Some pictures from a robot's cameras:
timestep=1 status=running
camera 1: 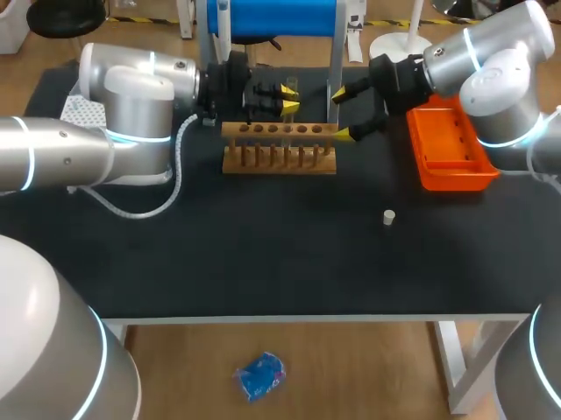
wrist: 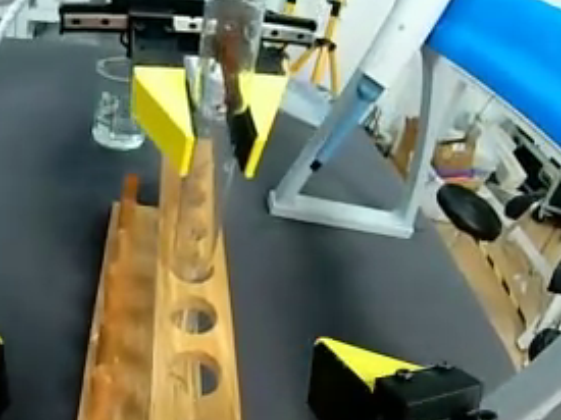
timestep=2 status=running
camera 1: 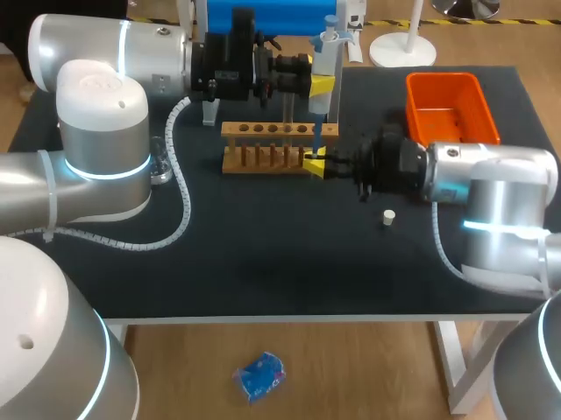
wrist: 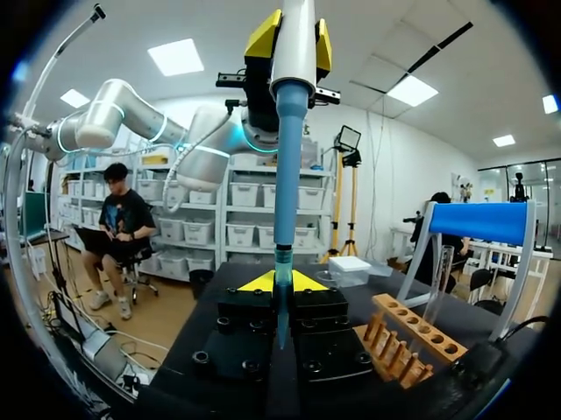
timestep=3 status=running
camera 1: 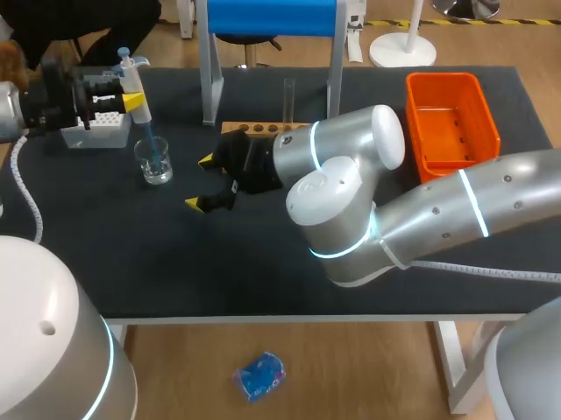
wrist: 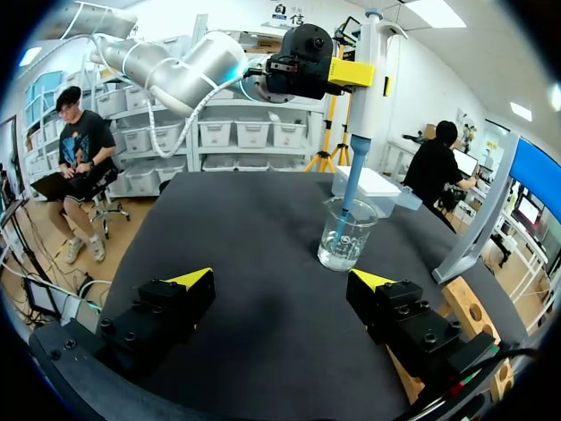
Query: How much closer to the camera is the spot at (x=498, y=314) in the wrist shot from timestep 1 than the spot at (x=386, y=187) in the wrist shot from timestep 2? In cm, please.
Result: 79.2 centimetres
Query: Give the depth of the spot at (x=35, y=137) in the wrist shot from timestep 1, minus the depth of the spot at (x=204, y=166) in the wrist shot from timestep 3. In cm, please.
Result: -127.2 centimetres
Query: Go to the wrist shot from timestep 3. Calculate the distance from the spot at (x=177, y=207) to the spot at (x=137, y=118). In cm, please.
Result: Around 196.4 centimetres
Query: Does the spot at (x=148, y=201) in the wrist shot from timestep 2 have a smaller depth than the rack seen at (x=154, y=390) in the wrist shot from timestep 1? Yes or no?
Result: No
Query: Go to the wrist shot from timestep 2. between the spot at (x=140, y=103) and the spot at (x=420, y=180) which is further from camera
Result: The spot at (x=420, y=180)
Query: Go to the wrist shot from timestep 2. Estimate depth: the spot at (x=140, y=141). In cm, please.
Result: Around 164.2 centimetres
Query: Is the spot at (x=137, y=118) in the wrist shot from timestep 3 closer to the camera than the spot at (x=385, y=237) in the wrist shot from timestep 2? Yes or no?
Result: Yes
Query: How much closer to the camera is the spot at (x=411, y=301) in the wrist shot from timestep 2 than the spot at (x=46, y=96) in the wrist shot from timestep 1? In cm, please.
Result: 12.8 centimetres
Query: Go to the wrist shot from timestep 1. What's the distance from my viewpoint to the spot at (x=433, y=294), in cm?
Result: Around 39.9 centimetres
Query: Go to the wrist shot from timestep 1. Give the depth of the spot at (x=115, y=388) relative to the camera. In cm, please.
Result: Around 21.1 centimetres
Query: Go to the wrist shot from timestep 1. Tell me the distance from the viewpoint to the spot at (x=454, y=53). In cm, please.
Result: Around 26.4 centimetres
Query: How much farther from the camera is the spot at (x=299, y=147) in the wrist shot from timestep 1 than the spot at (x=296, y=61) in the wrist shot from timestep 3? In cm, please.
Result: 38.6 centimetres
